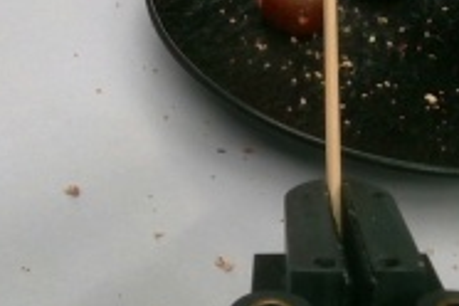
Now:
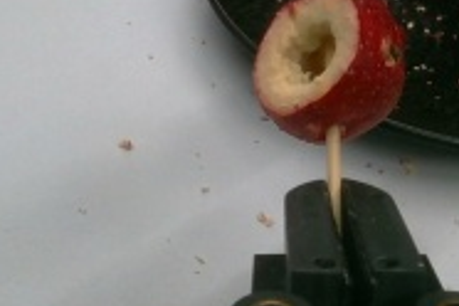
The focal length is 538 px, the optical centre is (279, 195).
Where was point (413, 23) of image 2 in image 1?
[374, 36]
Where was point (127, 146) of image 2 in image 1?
[74, 192]
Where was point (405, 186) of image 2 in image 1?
hidden
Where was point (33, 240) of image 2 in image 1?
out of view
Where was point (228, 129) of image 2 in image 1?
[182, 165]
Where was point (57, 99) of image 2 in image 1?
out of view
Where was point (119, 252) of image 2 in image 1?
out of view
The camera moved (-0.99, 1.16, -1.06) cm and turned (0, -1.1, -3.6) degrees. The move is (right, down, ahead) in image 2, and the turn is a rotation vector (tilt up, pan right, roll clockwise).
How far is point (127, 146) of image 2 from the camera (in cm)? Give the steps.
In image 1: (74, 192)
Lens distortion: small
Without the rotation = (74, 192) rotated by (0, 1.1, 3.6) degrees = (86, 180)
Disparity in x = 86 - 127 = -41 px
Pixels from centre = 86 - 279 = -193 px
Depth = (focal length · move right - pixels from centre · move ahead) / disparity = (538 · (-0.99) - (-193) · (-1.06)) / (-41) = (-532.62 - 204.58) / (-41) = -737.2 / (-41) = 18.0 cm
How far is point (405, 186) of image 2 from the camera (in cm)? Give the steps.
In image 1: hidden, so can't triangulate
Depth ≈ 18.5 cm
